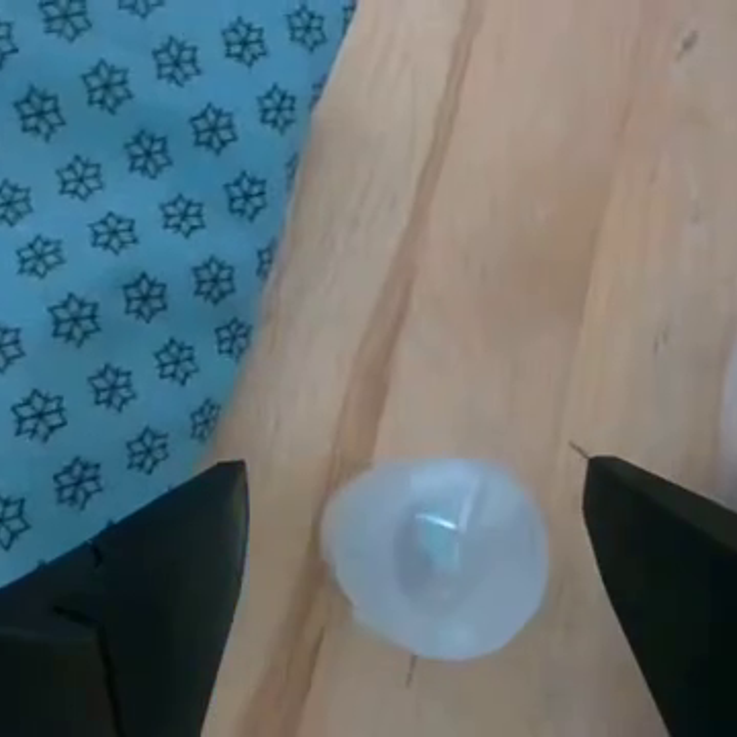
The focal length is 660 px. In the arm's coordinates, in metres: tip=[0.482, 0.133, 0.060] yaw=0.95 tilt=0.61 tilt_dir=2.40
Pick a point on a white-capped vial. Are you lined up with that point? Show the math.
White-capped vial: pixel (432, 553)
Spot straight below the gripper: (371, 504)
Error right in the image ≈ 0.015 m
Error up in the image ≈ -0.013 m
Image right, in the arm's axes = (cos(yaw), sin(yaw)) = (cos(0.95), sin(0.95)) = (0.582, 0.813)
Image up, in the arm's axes = (-sin(yaw), cos(yaw)) = (-0.813, 0.582)
Move = error right × image right + error up × image up = 0.015 × (0.582, 0.813) + (-0.013) × (-0.813, 0.582) = (0.019, 0.005) m
Target = tip + move = (0.482, 0.133) + (0.019, 0.005) = (0.501, 0.138) m
Length of the move = √(0.019² + 0.005²) = 0.01965 m
Lined up (within 0.02 m)? 0.01965 < 0.02, so yes
